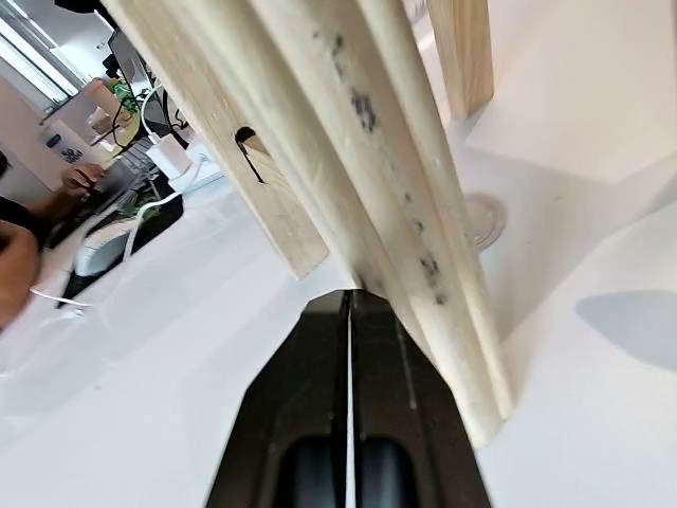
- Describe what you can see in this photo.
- Pale wooden pieces, some of them rounded rods with dark marks, stand or lean over a white surface in front of a black gripper. In the background on the left, a person's arm reaches towards a cluttered area with a keyboard, white cables and a power strip.
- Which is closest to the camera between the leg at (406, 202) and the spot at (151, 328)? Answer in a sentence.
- Comparing the leg at (406, 202) with the spot at (151, 328), the nearer to the camera is the leg at (406, 202).
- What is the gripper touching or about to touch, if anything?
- Pale wooden rods, at its fingertips
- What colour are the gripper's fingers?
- Black
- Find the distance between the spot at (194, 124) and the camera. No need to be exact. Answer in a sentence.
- The distance from the camera to the spot at (194, 124) is 0.18 metres.
